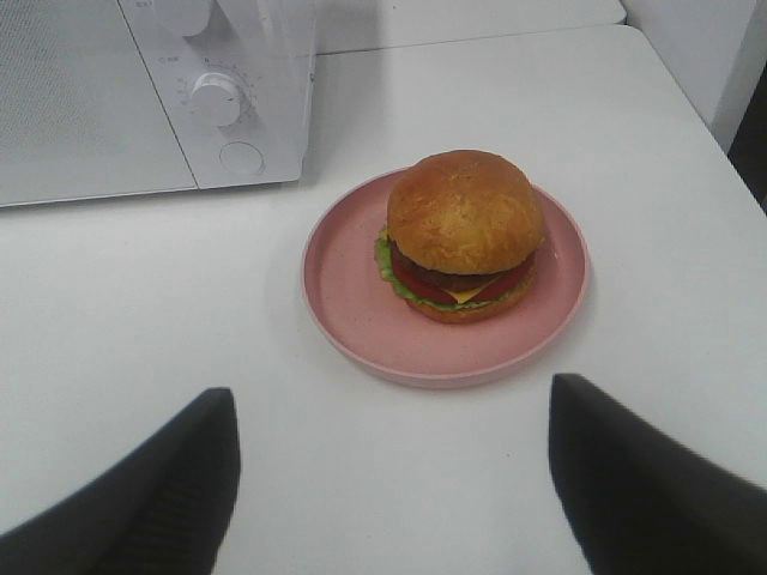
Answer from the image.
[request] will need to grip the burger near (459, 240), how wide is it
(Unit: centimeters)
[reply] 10.1 centimeters
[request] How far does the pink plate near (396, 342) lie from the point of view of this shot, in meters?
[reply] 0.420 meters
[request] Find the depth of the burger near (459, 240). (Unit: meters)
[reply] 0.369 meters
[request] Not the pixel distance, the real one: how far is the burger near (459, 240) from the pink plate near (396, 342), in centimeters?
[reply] 9.4 centimeters
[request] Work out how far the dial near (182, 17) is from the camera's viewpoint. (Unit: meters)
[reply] 0.402 meters
